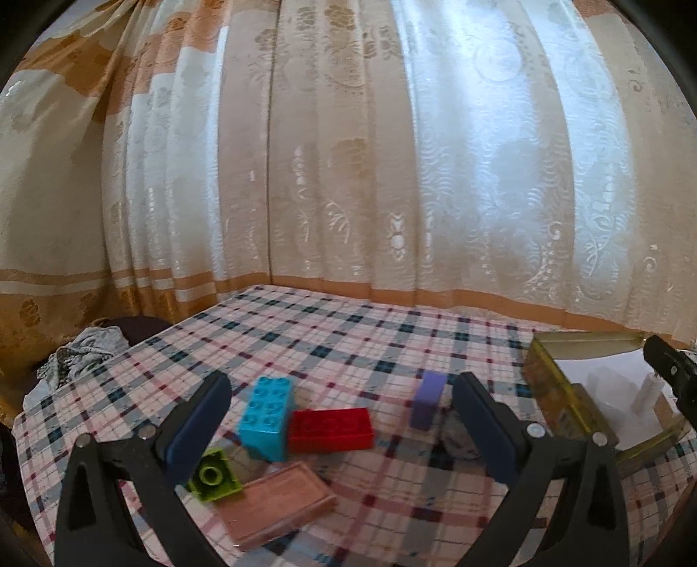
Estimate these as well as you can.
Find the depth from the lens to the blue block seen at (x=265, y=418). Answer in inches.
Estimated at 6.8in.
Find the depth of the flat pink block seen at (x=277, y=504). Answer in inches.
Estimated at 5.0in.
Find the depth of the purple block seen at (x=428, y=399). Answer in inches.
Estimated at 7.5in.
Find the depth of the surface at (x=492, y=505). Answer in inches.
Estimated at 4.8in.
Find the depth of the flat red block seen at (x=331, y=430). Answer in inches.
Estimated at 7.3in.
